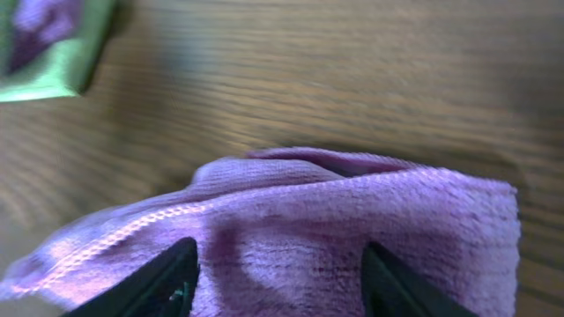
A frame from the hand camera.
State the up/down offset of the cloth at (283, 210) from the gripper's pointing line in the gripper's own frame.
Up 17mm
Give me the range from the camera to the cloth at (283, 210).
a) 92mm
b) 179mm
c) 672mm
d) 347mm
a
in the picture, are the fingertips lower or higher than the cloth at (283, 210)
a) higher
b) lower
b
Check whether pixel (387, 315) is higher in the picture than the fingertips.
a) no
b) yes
a
